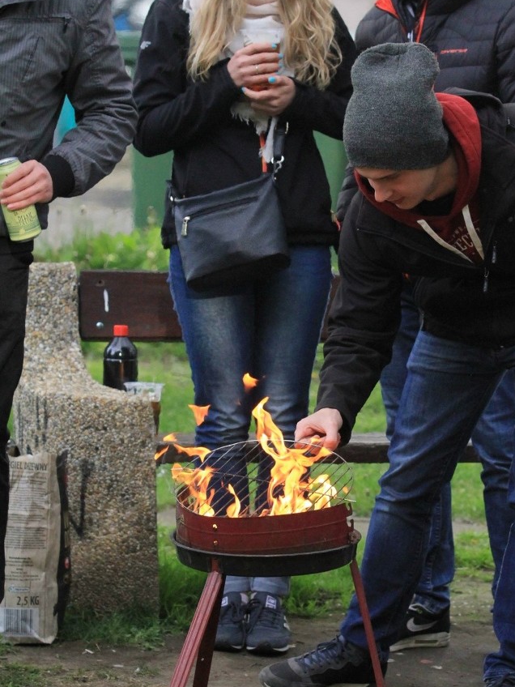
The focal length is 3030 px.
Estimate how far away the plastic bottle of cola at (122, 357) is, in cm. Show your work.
Edges: (120, 324), (120, 390)
Actual size: about 22.8 cm
Size in the image = 390 - 324 = 66 px
Distance = focal length * actual size / size in the image = 3030 * 22.8 / 66 = 1046.7 cm
